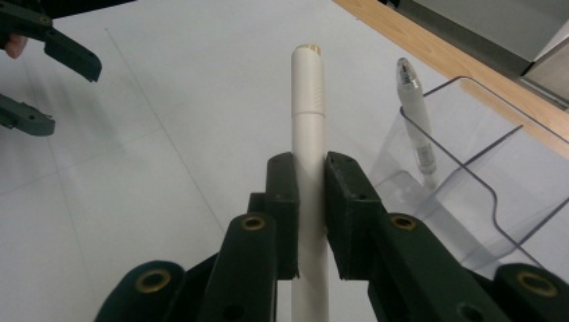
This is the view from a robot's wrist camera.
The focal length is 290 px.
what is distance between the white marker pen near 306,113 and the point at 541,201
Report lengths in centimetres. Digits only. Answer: 17.0
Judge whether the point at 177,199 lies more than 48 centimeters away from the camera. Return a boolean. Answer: false
